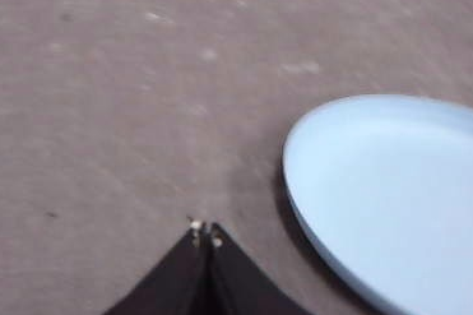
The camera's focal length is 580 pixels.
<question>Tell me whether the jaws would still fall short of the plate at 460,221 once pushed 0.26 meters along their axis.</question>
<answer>no</answer>
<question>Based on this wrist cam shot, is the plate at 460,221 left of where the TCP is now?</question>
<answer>no</answer>
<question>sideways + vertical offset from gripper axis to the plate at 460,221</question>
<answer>right by 0.146 meters, down by 0.096 meters</answer>
